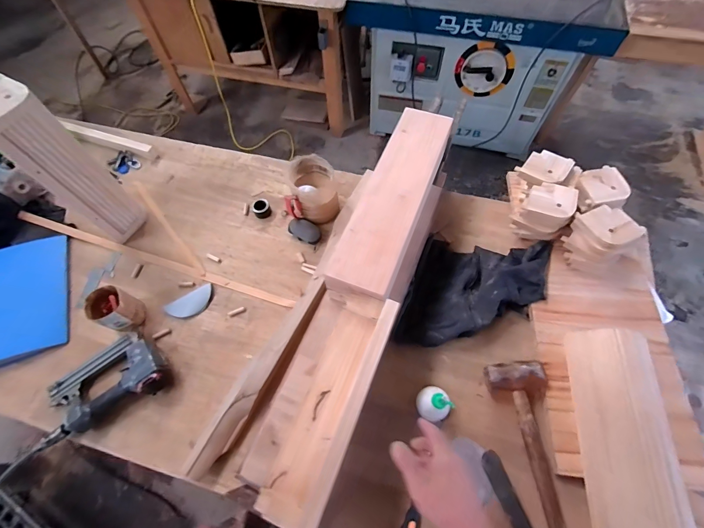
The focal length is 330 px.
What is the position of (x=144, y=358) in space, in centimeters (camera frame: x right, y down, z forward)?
(-41.0, 18.6, 64.8)

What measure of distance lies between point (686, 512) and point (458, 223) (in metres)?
0.64

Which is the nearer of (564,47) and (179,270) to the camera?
(179,270)

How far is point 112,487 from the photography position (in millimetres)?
1229

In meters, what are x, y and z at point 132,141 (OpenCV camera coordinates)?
(-0.656, -0.366, 0.980)

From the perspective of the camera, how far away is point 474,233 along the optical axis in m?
0.85

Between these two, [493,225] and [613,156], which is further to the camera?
[613,156]

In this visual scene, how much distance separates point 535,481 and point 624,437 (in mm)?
166

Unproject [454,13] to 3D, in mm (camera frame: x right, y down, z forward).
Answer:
(412, -1008, 1320)

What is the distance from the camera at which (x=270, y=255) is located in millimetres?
839

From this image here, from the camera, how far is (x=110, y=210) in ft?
2.67

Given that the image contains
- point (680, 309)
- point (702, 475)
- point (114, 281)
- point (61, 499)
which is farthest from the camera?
point (680, 309)

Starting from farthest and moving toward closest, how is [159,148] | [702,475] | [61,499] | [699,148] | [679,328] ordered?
[699,148], [679,328], [61,499], [159,148], [702,475]

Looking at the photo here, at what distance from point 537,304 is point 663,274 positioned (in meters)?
1.46

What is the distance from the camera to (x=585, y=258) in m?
0.73

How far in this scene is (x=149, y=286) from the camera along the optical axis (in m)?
0.79

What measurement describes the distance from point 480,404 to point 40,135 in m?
1.01

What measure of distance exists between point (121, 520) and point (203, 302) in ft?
3.56

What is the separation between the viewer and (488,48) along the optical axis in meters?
1.41

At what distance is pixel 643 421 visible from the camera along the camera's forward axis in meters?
0.53

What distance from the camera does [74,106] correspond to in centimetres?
210.1

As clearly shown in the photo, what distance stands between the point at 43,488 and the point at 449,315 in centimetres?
156.6

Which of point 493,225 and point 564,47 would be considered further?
point 564,47
